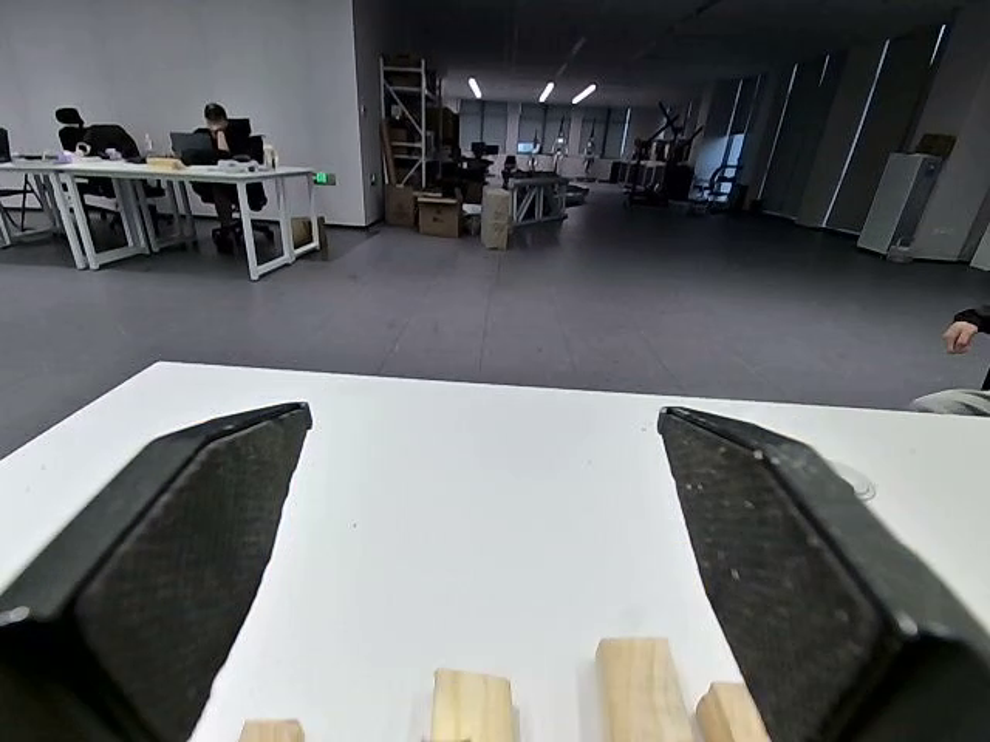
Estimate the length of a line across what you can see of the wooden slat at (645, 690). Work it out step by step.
True size ~ 3.5 cm
Opposite edges: (604, 696), (678, 686)
Apparent size = sqrt((678 - 604)**2 + (696 - 686)**2) = 75 px
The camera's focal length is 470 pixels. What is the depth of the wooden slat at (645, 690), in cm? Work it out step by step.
Distance = focal length * true size / apparent size = 470 * 3.5 / 75 = 21.9 cm
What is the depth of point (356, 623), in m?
0.266
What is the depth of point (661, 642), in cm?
23.9
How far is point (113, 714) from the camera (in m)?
0.047
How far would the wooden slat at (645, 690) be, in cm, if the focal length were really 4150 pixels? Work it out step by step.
Distance = focal length * true size / apparent size = 4150 * 3.5 / 75 = 193.7 cm
